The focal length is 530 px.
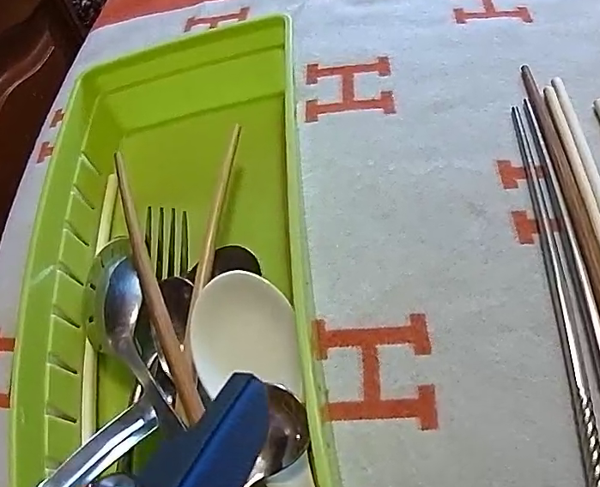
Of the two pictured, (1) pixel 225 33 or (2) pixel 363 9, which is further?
(2) pixel 363 9

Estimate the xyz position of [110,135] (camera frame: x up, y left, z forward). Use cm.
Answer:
(5.8, 10.8, 27.6)

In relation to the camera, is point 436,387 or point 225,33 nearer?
point 436,387

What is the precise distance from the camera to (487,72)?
254mm

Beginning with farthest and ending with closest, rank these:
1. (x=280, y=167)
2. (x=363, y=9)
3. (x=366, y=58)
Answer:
(x=363, y=9) > (x=366, y=58) > (x=280, y=167)

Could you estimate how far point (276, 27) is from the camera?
0.242 metres

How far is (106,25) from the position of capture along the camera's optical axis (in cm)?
36.5

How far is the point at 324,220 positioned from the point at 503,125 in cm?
9.7

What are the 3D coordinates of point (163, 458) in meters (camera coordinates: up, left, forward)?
(-0.037, 0.026, 0.087)

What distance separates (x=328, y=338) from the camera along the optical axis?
0.660 ft

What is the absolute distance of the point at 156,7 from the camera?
35.9 centimetres

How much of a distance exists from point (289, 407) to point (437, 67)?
0.632 ft

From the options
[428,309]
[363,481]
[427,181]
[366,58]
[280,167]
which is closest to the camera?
[363,481]

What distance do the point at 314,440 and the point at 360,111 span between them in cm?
17.1

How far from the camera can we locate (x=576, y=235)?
0.195m

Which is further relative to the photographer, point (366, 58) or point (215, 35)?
point (366, 58)

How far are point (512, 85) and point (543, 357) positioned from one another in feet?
0.475

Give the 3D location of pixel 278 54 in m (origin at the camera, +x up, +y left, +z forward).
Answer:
(0.093, 0.014, 0.252)

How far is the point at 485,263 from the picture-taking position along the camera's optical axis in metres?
0.201

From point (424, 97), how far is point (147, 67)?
145mm

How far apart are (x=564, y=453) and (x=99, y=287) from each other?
0.640 feet

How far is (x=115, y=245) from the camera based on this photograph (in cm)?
22.9

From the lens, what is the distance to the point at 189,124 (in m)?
0.278
